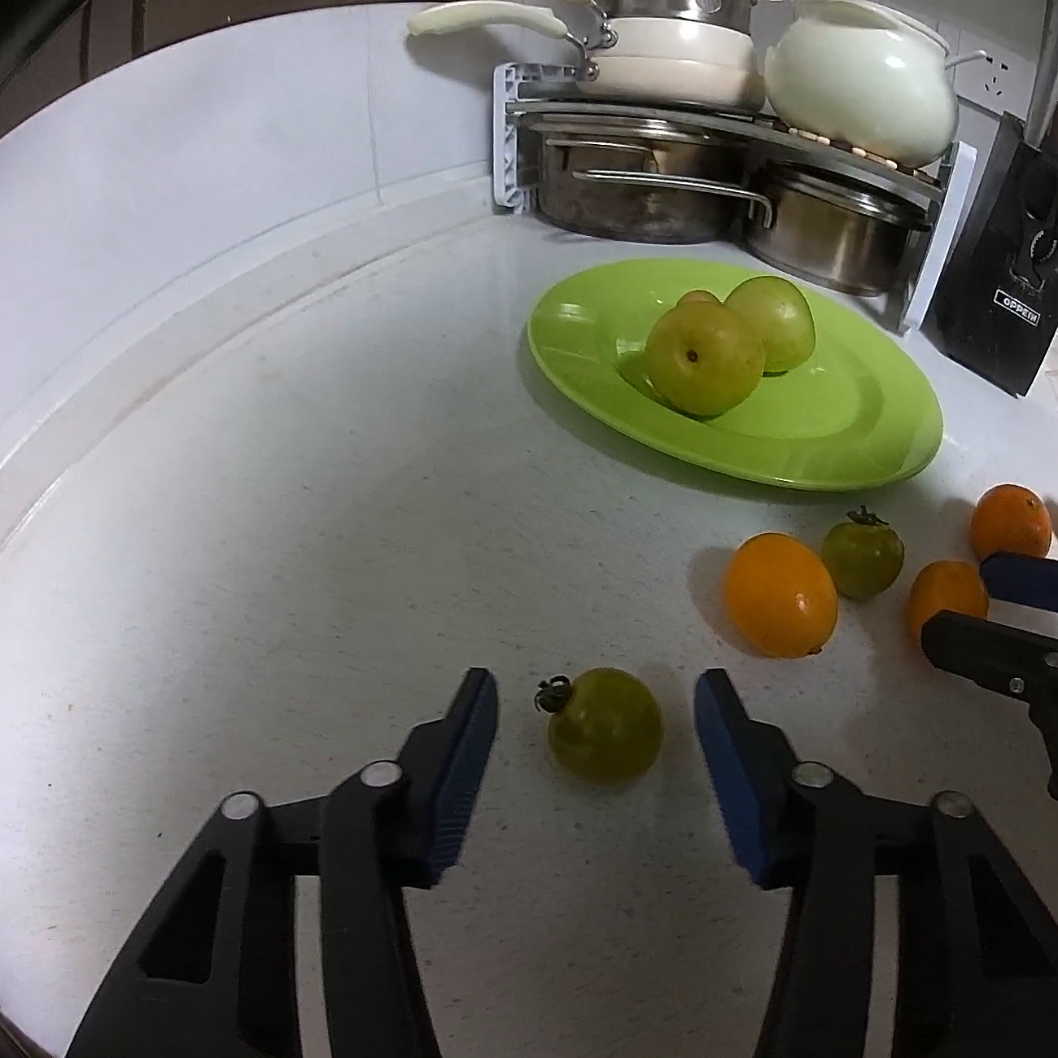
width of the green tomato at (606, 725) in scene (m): 0.028
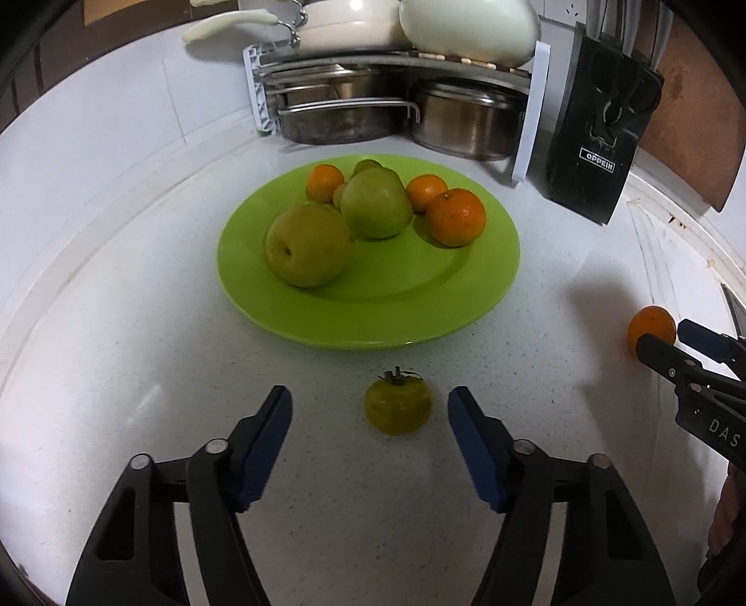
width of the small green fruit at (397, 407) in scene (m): 0.030
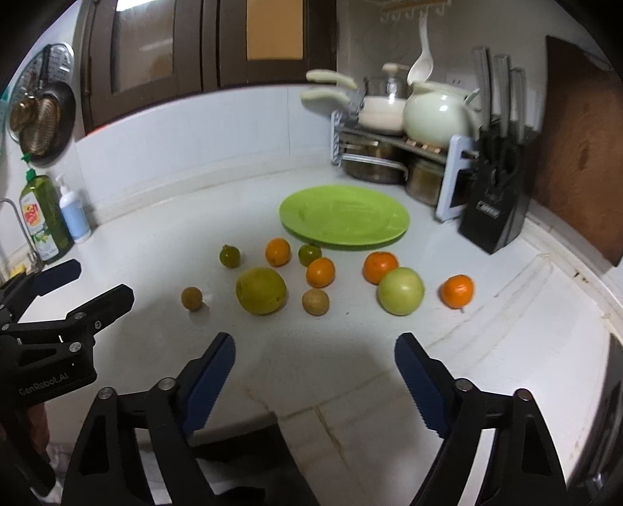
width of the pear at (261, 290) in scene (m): 0.049
